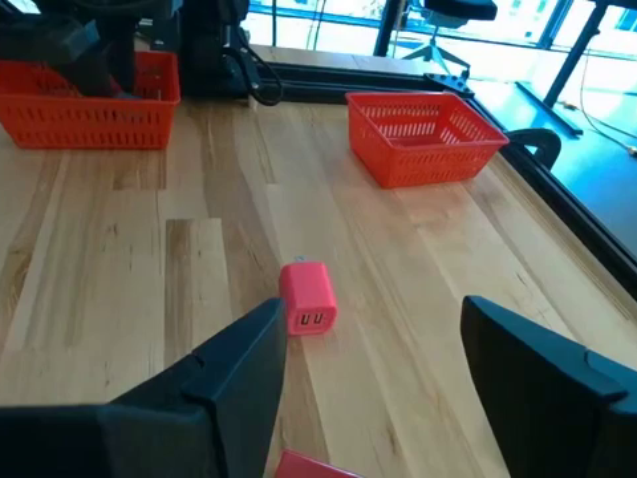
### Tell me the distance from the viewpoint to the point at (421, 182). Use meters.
0.457 m.

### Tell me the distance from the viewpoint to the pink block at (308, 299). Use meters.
0.284 m.

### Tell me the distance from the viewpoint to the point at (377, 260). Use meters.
0.370 m.

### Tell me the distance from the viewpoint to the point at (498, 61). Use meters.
3.346 m.

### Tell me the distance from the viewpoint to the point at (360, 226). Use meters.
0.399 m.

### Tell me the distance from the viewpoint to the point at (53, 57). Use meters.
0.301 m.

